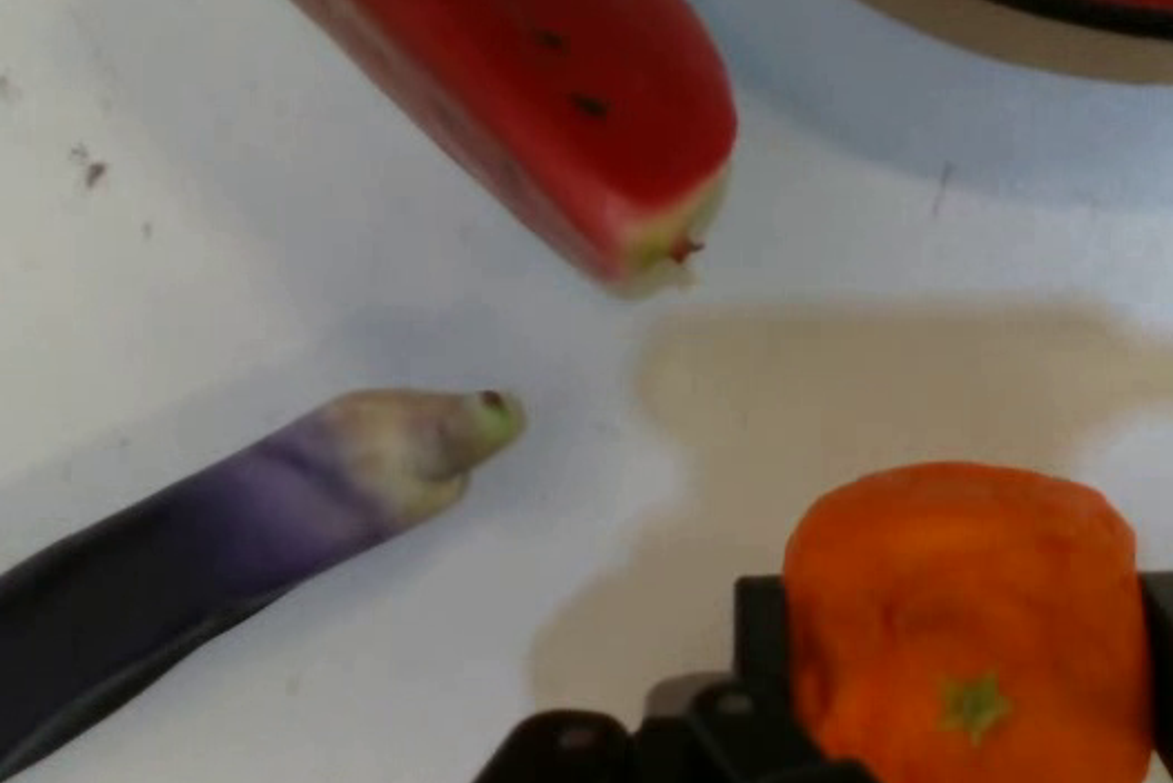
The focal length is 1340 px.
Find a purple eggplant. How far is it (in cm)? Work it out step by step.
Location: (212, 545)
Endpoints: (190, 476), (268, 603)
Span in the image = √((268 - 190)² + (603 - 476)²) = 149 px
Physical span ≈ 3.0 cm
Depth = focal length × physical span / span in the image = 1340 × 3.0 / 149 = 27.0 cm
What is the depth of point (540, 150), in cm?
20.2
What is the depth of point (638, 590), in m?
0.284
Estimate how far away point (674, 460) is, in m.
0.281
